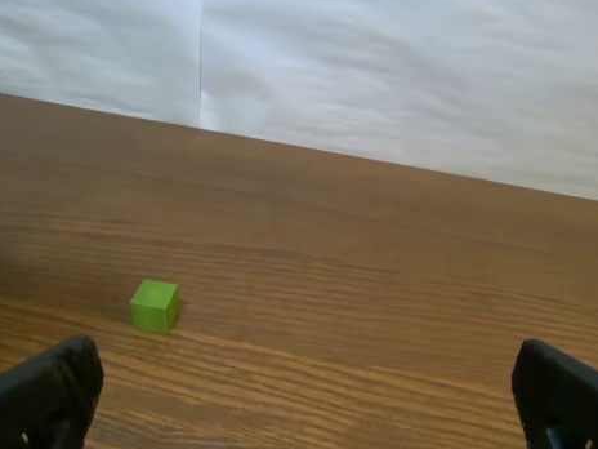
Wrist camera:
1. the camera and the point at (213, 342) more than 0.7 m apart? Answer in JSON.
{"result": false}
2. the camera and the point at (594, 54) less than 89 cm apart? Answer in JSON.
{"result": true}
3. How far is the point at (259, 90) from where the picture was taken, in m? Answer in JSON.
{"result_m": 0.609}
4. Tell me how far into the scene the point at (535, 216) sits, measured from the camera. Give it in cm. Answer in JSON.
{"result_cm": 55.5}
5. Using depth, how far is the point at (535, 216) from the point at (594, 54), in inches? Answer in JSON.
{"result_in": 8.4}
